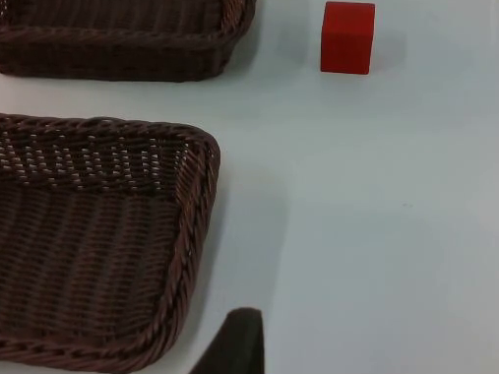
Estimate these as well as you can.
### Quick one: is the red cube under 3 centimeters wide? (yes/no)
No.

